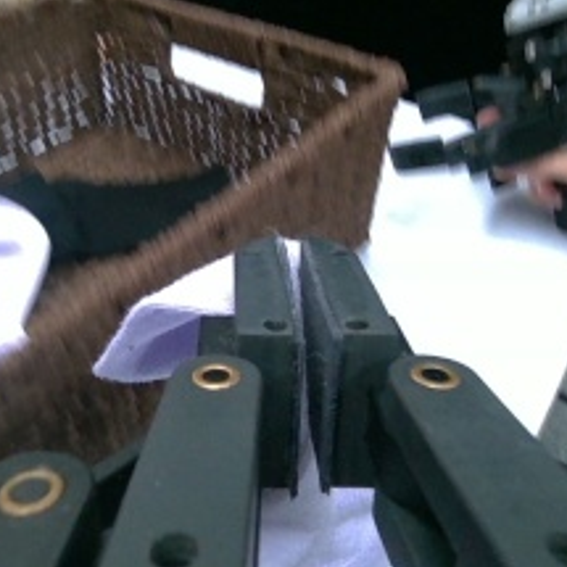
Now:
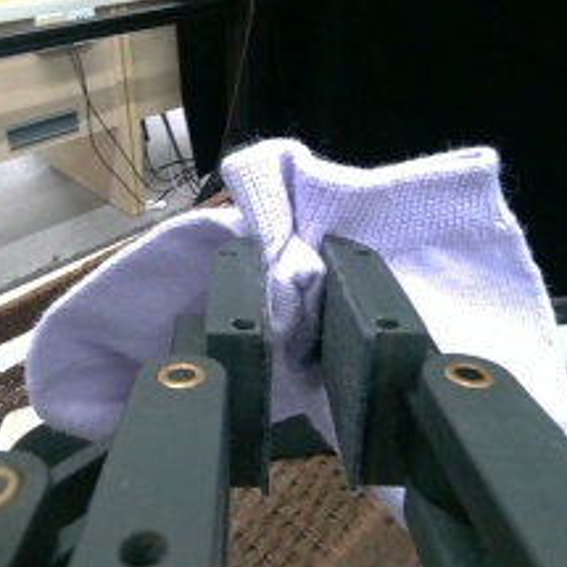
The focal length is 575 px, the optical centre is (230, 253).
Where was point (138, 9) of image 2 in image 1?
out of view
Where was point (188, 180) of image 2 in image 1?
hidden
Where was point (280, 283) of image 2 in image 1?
moved
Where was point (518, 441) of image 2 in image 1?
on the gripper
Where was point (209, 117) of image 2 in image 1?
out of view
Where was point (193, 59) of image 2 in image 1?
out of view
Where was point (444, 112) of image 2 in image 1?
out of view
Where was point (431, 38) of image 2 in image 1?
out of view
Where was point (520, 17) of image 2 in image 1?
out of view
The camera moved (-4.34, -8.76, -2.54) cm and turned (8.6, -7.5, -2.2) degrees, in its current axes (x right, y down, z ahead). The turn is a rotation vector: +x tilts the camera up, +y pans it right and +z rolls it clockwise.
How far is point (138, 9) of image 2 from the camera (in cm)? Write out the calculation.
Same point in image 1: out of view, so can't triangulate
Depth: about 142.7 cm
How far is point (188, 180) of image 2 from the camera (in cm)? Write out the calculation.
Same point in image 1: hidden, so can't triangulate
Depth: about 203.7 cm
